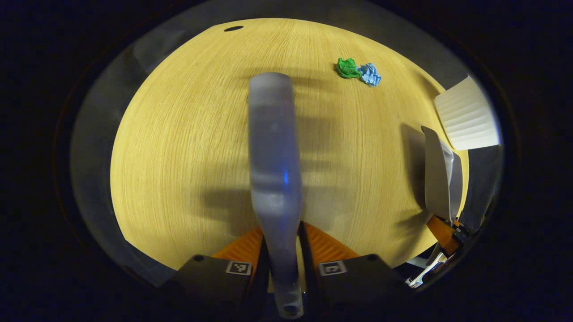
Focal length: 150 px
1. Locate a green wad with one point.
(347,68)
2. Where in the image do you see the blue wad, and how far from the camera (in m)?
(371,74), 0.15 m
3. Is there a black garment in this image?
Nope
